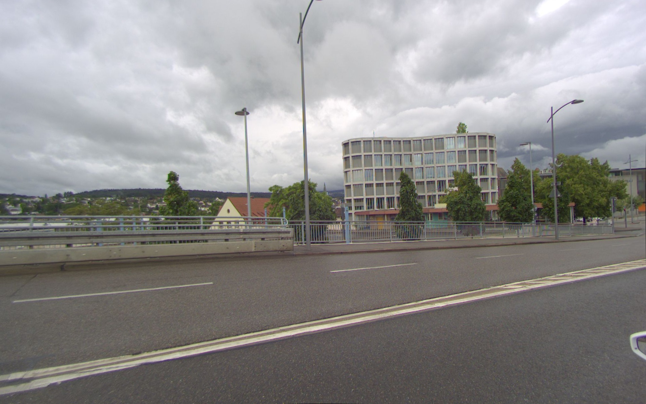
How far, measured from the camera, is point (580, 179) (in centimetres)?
5118

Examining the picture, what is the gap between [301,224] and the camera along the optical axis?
46.5 feet

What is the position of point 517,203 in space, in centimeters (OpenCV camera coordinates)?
(1394, -8, 2409)

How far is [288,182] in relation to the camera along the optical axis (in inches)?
2358

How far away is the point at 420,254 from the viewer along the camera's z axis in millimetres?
11746

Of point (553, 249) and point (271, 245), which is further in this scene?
point (553, 249)

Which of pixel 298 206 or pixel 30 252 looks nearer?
pixel 30 252

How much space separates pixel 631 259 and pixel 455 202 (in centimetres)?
1188

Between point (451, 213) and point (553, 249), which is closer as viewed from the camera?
point (553, 249)

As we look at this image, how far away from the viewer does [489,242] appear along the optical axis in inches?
681

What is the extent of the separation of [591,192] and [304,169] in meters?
53.8

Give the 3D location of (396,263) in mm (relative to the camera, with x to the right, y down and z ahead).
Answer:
(2010, 1602, 9387)

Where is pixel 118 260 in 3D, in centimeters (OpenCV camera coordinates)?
(-550, 144, 883)

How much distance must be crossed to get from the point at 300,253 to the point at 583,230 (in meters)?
29.7

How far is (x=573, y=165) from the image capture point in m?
53.0

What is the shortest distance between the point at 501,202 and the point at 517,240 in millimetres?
6454

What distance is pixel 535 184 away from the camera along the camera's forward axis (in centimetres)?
5472

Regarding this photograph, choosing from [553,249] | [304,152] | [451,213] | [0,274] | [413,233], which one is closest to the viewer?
[0,274]

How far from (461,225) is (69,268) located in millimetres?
20746

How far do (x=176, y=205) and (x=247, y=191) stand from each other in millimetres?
3062

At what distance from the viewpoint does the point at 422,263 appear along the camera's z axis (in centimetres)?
948

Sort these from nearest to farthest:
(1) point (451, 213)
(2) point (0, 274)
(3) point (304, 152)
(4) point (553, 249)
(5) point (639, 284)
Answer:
(5) point (639, 284) → (2) point (0, 274) → (3) point (304, 152) → (4) point (553, 249) → (1) point (451, 213)

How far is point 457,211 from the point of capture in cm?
2146
